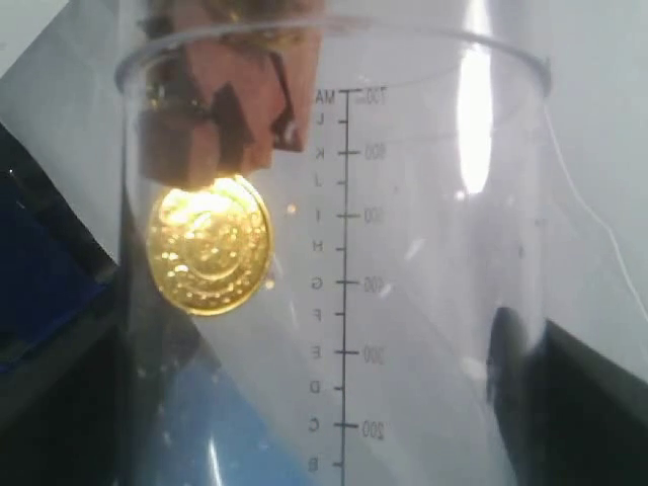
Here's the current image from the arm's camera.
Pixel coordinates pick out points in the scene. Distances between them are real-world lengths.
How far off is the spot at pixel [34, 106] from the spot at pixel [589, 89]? 62.3 centimeters.
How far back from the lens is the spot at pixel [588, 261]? 55.4 centimeters.
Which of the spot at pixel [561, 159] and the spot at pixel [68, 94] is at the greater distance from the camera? The spot at pixel [68, 94].
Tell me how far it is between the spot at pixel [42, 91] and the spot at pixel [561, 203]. 60.2 centimeters.
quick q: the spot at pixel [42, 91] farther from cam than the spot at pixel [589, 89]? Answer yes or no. Yes.
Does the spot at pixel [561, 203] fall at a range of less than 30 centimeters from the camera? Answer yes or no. No.
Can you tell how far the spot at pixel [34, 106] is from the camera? 60.7 centimeters.
